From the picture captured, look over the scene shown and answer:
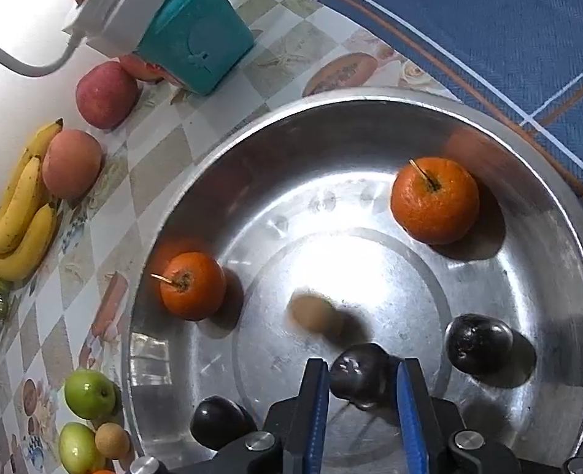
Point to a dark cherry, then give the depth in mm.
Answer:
[357, 372], 137 mm

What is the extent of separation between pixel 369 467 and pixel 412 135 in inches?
5.91

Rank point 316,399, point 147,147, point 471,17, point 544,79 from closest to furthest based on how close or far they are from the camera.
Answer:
point 316,399, point 544,79, point 471,17, point 147,147

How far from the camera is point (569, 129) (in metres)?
0.141

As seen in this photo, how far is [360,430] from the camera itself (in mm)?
147

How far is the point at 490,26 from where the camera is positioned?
0.607ft

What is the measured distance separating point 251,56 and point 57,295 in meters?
0.293

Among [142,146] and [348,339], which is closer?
[348,339]

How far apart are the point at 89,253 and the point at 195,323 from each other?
170mm

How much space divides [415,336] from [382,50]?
178 millimetres

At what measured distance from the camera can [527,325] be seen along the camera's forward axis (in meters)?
0.123

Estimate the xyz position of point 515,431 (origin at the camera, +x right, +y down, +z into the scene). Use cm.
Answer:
(8.3, 7.4, 11.0)

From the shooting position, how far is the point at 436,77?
19.0 centimetres

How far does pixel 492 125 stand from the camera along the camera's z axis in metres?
0.129

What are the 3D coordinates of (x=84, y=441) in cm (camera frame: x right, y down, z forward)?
(-15.7, 13.8, 21.2)

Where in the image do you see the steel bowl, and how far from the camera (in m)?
(576,244), 0.099 m

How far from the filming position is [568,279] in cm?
10.4

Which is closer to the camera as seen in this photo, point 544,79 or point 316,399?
point 316,399

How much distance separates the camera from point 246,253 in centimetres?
21.2
